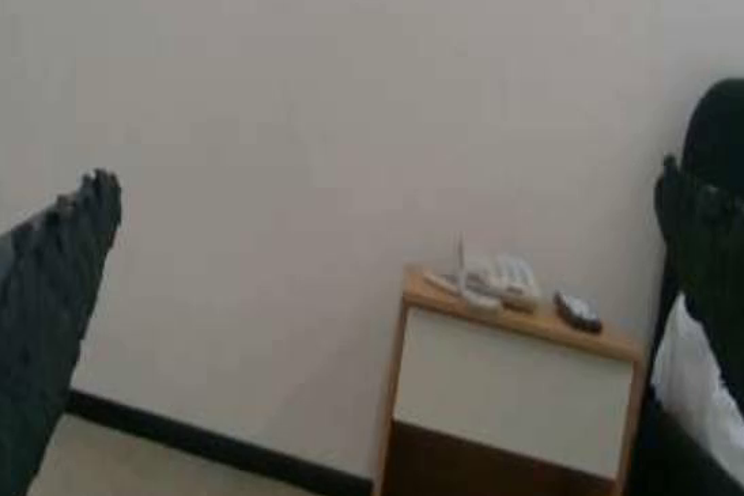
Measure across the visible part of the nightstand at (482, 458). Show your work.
Real span ≈ 43.9 cm
Edges: (381, 443), (624, 481)
Span in the image = √((624 - 381)² + (481 - 443)²) = 246 px
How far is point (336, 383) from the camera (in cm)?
145.8
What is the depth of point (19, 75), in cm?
152.6
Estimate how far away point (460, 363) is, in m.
1.066
